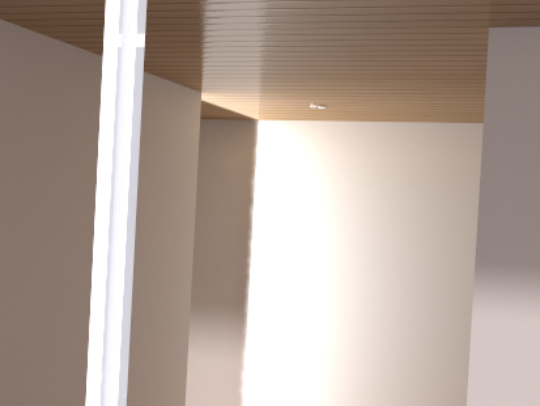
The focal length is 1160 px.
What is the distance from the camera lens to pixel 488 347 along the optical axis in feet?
15.3

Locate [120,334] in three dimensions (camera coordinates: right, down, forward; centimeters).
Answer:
(-19, 17, 147)

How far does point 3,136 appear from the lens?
538 cm

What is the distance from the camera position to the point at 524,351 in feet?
15.2

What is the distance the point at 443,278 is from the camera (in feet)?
25.5

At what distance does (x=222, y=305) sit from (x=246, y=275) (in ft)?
0.93

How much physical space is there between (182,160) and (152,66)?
2.66 ft

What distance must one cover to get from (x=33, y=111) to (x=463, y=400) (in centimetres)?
361

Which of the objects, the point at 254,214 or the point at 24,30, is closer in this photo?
the point at 24,30

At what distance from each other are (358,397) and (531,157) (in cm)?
363

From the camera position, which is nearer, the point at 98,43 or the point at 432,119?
the point at 98,43

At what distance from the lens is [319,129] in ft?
26.9

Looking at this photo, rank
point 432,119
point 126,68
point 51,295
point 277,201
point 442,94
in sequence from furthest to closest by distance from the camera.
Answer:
point 277,201
point 432,119
point 442,94
point 51,295
point 126,68

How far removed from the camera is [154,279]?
671cm

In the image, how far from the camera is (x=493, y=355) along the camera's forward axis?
15.3 ft

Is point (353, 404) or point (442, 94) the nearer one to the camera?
point (442, 94)

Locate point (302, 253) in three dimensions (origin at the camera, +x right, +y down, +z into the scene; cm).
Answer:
(23, 36, 817)

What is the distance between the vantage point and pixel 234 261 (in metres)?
8.37

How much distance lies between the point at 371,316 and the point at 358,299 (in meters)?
0.15

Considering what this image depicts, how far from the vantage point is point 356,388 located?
7.95 metres

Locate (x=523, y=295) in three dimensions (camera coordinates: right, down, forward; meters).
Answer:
(1.03, 0.37, 4.64)

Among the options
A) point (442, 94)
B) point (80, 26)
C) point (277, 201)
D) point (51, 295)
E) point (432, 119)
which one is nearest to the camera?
point (80, 26)

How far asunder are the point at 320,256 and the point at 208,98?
1423 mm
